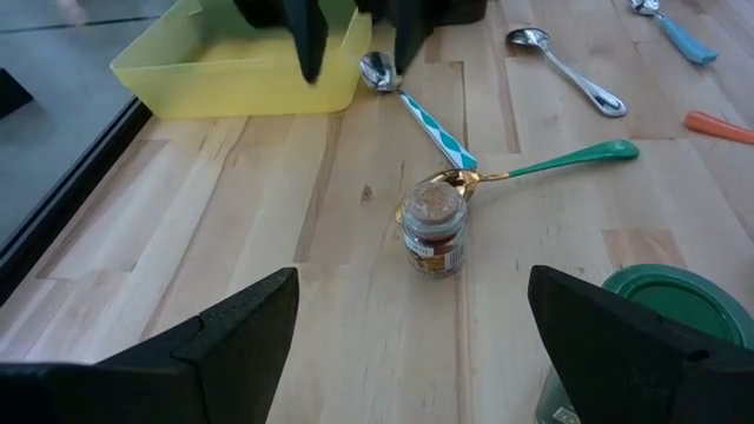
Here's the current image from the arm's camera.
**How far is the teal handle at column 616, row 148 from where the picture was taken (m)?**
0.294m from the camera.

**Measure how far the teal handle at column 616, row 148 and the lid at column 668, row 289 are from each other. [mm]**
roughly 208mm

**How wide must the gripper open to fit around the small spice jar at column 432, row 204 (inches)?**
About 1.4in across.

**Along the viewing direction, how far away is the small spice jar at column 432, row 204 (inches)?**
The depth is 8.7in.

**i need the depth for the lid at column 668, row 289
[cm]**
Around 12.3cm.

